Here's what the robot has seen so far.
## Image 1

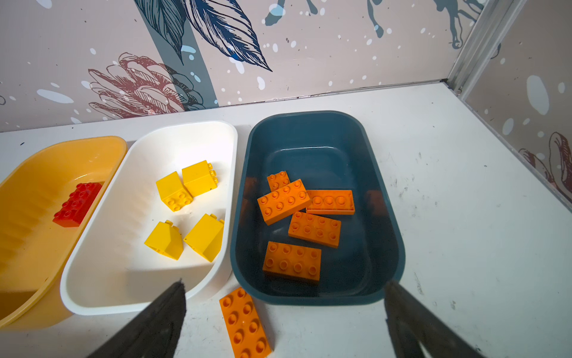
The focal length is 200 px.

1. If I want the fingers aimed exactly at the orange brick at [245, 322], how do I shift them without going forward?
4.0 cm to the left and 12.1 cm down
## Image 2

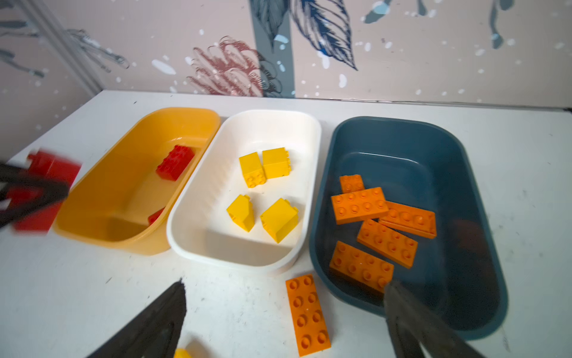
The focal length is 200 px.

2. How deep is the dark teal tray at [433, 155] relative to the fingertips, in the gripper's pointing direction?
21.7 cm
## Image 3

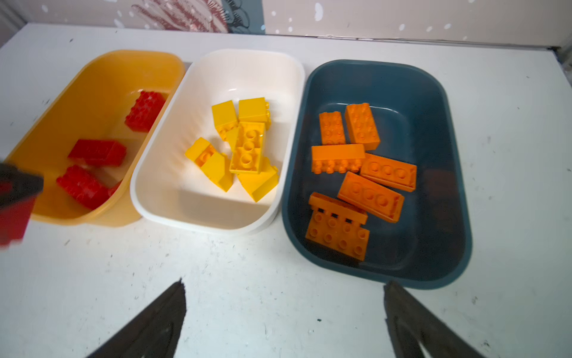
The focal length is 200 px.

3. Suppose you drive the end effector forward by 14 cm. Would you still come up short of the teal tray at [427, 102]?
yes
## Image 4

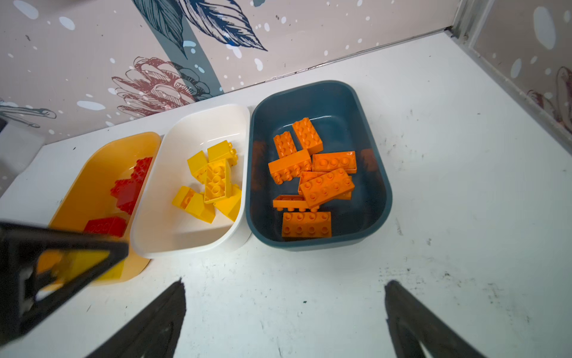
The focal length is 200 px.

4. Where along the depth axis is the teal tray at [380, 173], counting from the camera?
22.3 cm
